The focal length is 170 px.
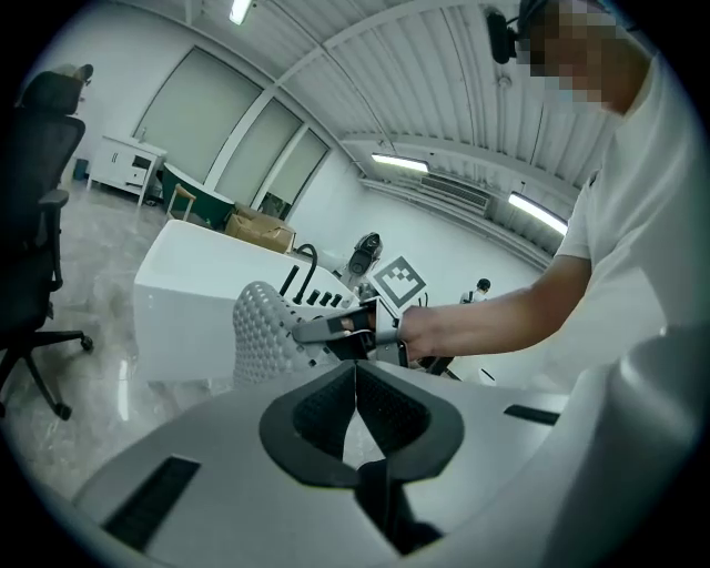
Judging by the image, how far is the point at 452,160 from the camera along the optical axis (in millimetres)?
2027

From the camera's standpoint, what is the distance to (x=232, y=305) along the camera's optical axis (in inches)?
22.58

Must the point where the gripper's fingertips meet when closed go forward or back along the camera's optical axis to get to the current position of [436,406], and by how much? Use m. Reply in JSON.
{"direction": "back", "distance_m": 0.057}

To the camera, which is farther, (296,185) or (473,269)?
(296,185)

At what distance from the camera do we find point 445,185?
2.512 meters

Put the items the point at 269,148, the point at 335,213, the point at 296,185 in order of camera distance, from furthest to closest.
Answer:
the point at 335,213, the point at 296,185, the point at 269,148

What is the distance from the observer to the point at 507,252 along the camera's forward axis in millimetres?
2408

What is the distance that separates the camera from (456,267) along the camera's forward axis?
290.5 centimetres

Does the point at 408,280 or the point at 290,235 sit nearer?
the point at 408,280

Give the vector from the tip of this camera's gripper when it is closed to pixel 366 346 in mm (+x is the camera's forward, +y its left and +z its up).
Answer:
(103, -9, -31)

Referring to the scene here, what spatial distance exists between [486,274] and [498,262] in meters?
0.331

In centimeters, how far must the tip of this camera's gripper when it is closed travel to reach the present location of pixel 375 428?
4.6

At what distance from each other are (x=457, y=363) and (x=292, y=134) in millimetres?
5475

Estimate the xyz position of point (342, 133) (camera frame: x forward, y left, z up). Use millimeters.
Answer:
(2923, 247, 3238)

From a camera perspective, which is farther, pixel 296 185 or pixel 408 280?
pixel 296 185

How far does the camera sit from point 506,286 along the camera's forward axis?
7.716 feet

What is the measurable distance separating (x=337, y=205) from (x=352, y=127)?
1911 mm

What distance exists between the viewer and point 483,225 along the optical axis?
242.7 centimetres

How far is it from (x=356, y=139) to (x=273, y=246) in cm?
267.9

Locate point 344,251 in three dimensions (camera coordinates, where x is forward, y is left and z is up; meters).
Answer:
(4.426, 0.247, 0.845)

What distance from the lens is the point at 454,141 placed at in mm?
1650

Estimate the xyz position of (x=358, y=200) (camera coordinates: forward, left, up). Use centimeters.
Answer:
(447.7, -14.8, 234.9)

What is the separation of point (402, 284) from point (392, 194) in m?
4.403

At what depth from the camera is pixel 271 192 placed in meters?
3.083

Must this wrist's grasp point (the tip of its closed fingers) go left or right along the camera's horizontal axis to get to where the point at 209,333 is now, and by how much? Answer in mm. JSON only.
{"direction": "left", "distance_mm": 607}

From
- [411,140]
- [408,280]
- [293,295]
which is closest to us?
[408,280]

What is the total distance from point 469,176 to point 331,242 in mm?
3594
